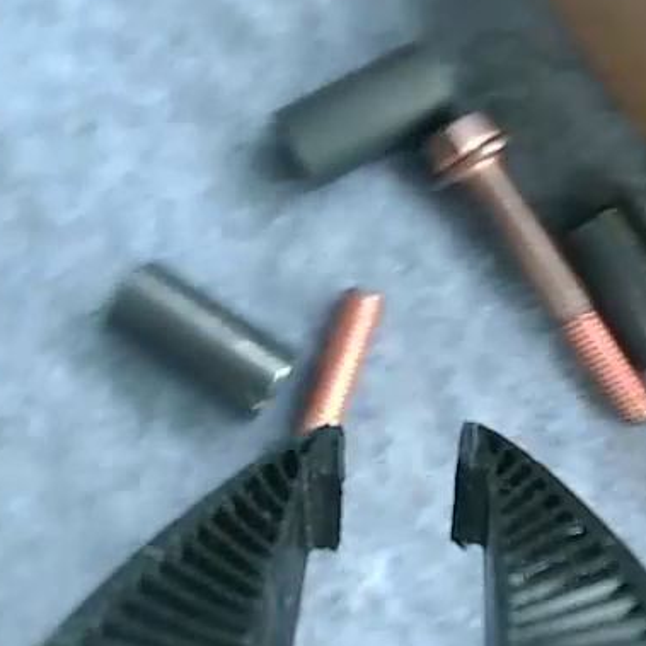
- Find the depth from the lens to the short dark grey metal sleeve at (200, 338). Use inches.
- Around 5.7 inches.
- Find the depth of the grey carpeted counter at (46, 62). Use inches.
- Around 6.3 inches.
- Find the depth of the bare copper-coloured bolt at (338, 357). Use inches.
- Around 6.2 inches.
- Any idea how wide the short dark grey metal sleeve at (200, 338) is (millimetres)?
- About 15 millimetres, judging by the image.
